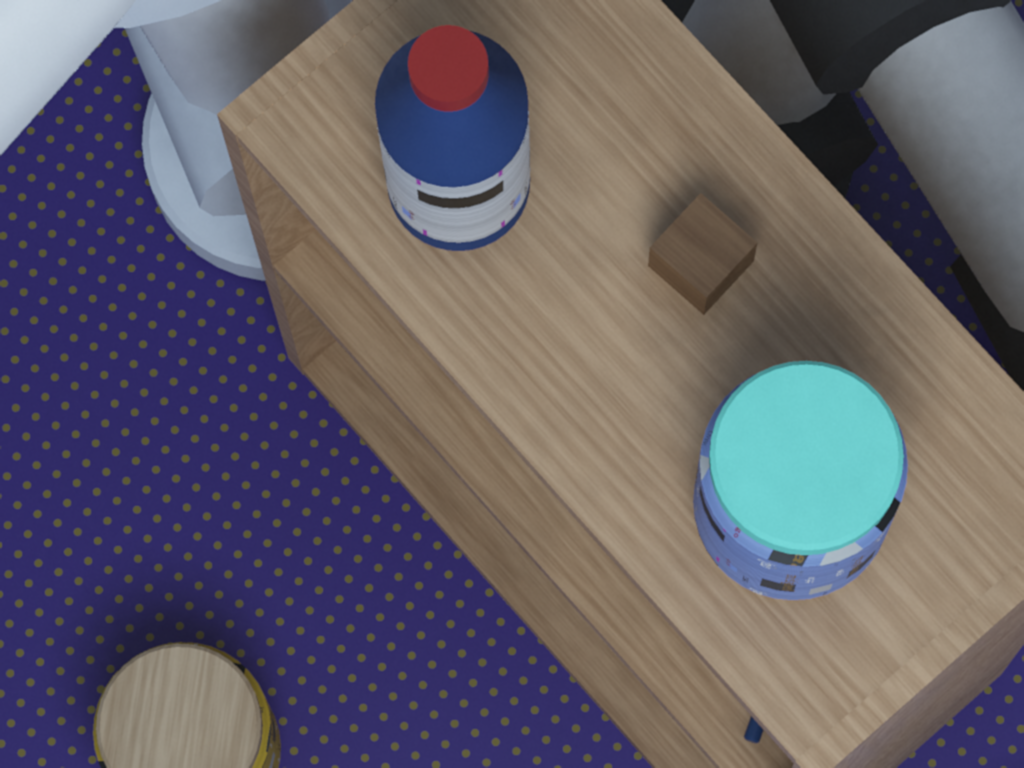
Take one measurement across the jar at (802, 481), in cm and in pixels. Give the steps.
True span ≈ 7.9 cm
Edges: (704, 437), (891, 522)
Span in pixels = sqrt((891 - 704)^2 + (522 - 437)^2) = 205 px
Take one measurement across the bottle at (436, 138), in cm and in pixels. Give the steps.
True span ≈ 5.7 cm
Edges: (380, 140), (528, 135)
Span in pixels = sqrt((528 - 380)^2 + (140 - 135)^2) = 148 px
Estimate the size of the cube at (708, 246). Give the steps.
True span ≈ 3.8 cm
Edges: (672, 286), (731, 221)
Span in pixels = sqrt((731 - 672)^2 + (286 - 221)^2) = 88 px
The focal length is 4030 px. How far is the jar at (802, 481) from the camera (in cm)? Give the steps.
Depth = focal length * true span / span in pixels = 4030 * 7.9 / 205 = 155.3 cm
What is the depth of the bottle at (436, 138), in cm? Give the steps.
Depth = focal length * true span / span in pixels = 4030 * 5.7 / 148 = 155.2 cm
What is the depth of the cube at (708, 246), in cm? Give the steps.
Depth = focal length * true span / span in pixels = 4030 * 3.8 / 88 = 174.0 cm
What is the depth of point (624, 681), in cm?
207.9
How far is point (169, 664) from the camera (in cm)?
199.3
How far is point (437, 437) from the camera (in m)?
1.879
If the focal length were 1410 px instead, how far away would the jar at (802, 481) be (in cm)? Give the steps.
Depth = focal length * true span / span in pixels = 1410 * 7.9 / 205 = 54.3 cm
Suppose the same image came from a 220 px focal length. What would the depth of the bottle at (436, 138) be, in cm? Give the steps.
Depth = focal length * true span / span in pixels = 220 * 5.7 / 148 = 8.5 cm
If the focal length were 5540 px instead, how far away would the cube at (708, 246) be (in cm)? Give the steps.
Depth = focal length * true span / span in pixels = 5540 * 3.8 / 88 = 239.2 cm
